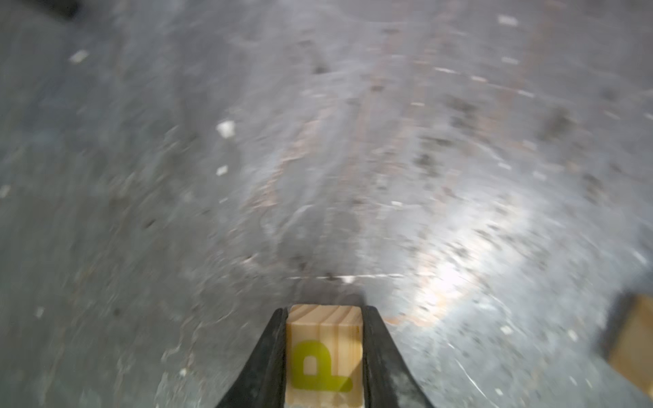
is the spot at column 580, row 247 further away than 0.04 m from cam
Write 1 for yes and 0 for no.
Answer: 1
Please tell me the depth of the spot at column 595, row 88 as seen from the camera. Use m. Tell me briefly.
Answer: I'd say 0.081 m.
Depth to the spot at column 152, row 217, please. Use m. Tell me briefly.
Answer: Roughly 0.101 m.
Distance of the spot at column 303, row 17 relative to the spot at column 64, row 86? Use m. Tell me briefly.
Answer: They're about 0.105 m apart.
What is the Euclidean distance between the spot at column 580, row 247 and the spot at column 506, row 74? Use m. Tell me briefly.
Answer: The distance is about 0.068 m.
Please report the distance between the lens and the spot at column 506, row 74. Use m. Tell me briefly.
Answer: About 0.082 m from the camera.
